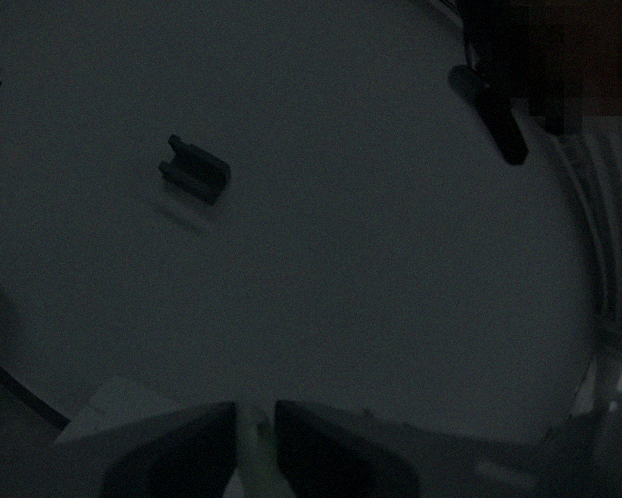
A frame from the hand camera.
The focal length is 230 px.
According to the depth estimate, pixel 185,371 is 552 mm from the camera.
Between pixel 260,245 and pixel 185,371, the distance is 451 mm.
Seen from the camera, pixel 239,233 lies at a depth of 618 mm.
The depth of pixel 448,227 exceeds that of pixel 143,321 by 318 mm.
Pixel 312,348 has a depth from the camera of 675 mm.
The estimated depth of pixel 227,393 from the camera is 588 mm.
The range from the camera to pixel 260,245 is 635 mm.
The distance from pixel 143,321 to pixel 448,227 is 1075 mm.
